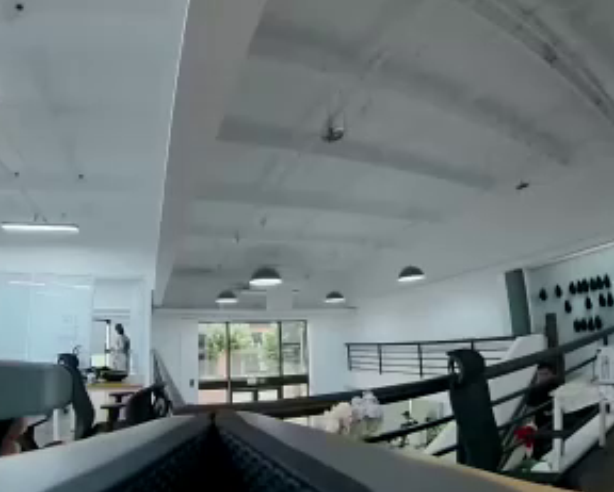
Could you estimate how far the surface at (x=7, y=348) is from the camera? Somewhere near 3750 millimetres.
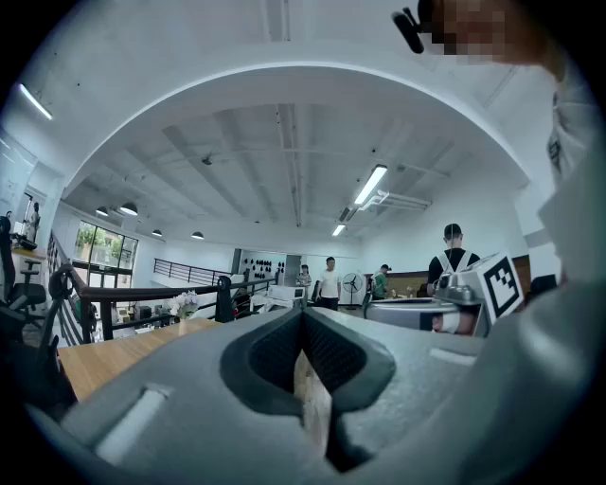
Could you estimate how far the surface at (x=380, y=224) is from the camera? Somewhere near 4878 millimetres.
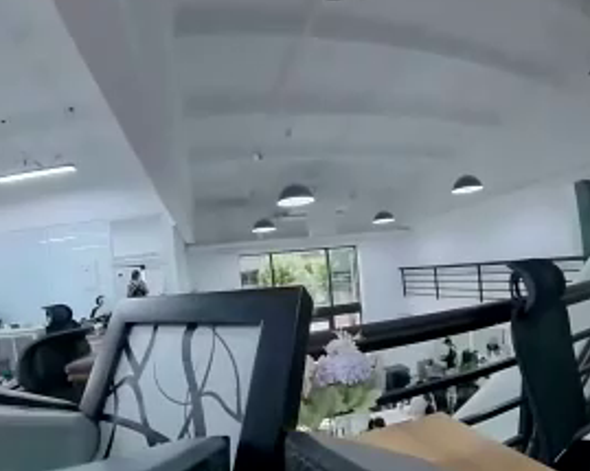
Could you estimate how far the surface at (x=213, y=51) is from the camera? Somewhere near 3433 millimetres.
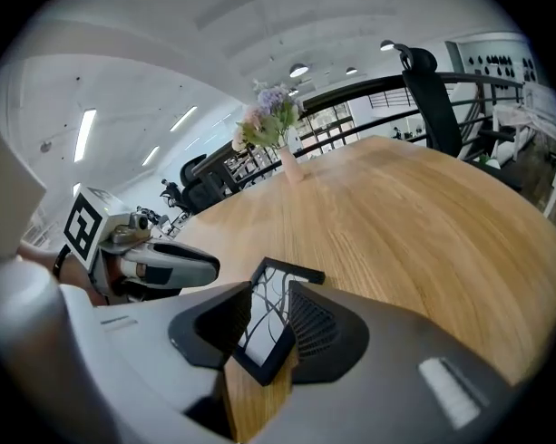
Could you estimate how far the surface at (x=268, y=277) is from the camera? Somewhere near 214 millimetres.
